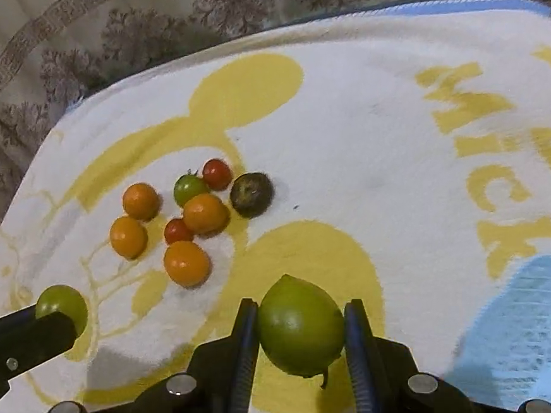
To nest the orange at x=188, y=267 onto the green tomato at x=58, y=298, which horizontal direction must the orange at x=188, y=267 move as the camera sees it: left or right?
left
On a slide of this picture viewed from its reverse side, which way from the dark brown wrinkled fruit at x=251, y=192 is the green tomato at x=58, y=298, left or right?
right
Plotting raw top-origin pixel (x, y) centers on a standard y-up chart, which point sits nearer the chart's bottom, the orange at x=188, y=267 or the dark brown wrinkled fruit at x=251, y=192?
the dark brown wrinkled fruit
By the rule that equal-sized things look smaller with distance, which of two equal-sized objects at these positions would seem smallest, the dark brown wrinkled fruit at x=251, y=192 or the green tomato at x=58, y=298?
the dark brown wrinkled fruit
